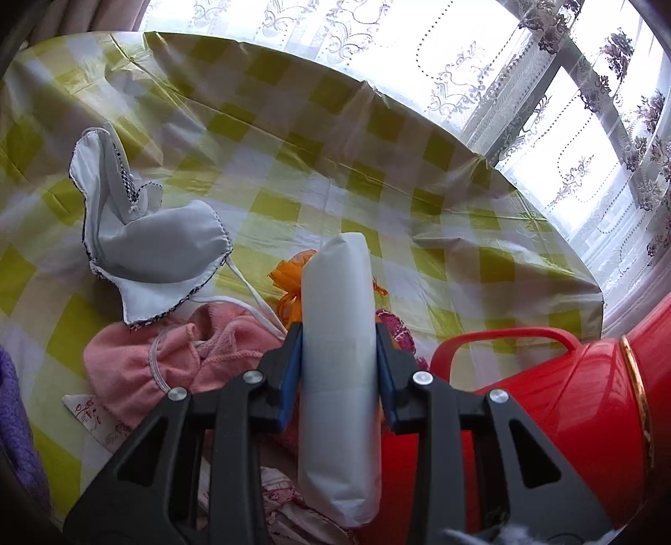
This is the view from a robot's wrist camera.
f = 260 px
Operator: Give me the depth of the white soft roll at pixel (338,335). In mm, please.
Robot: The white soft roll at pixel (338,335) lies at roughly 99 millimeters from the camera.
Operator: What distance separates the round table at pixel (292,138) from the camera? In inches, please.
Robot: The round table at pixel (292,138) sits 13.8 inches from the camera.
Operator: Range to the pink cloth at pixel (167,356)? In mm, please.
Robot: The pink cloth at pixel (167,356) appears at a camera distance of 98 millimeters.
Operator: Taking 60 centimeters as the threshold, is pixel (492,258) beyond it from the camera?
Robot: no
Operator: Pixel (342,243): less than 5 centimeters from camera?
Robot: no
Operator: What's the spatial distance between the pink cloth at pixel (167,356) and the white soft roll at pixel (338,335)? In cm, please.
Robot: Measured point to point, the pink cloth at pixel (167,356) and the white soft roll at pixel (338,335) are 8.4 centimeters apart.
